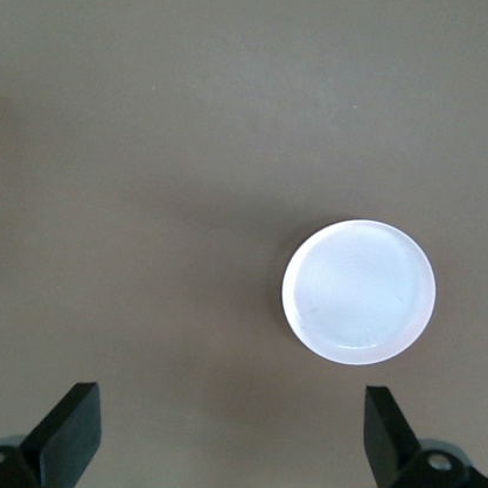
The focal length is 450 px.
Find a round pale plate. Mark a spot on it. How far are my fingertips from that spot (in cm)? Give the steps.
Where the fingertips would meet: at (237, 396), depth ≈ 16.4 cm
Round pale plate: at (358, 285), depth ≈ 56.3 cm
Ahead = object depth - fingertip depth = 56.3 - 16.4 = 39.9 cm
Right of the fingertips ≈ 12.6 cm
Down from the fingertips ≈ 0.7 cm
Total distance = √(ahead² + right² + down²) = √(39.9² + 12.6² + 0.7²) = 41.8 cm
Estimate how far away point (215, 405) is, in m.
0.611
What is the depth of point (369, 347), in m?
0.573
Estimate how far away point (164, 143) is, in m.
0.552
